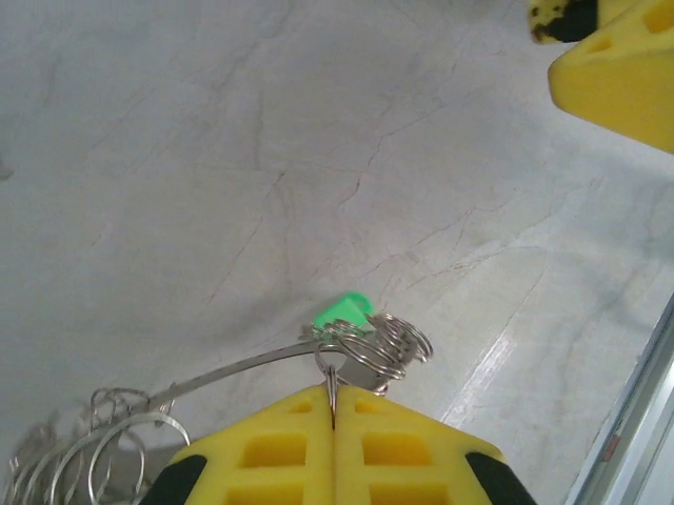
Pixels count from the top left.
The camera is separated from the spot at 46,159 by 26.4 centimetres.
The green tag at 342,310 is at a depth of 26.5 centimetres.
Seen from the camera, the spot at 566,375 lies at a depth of 28.2 centimetres.
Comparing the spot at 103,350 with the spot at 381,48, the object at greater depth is the spot at 381,48.
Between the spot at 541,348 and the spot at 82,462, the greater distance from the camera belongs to the spot at 541,348.
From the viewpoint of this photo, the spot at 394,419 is 7.4 centimetres away.
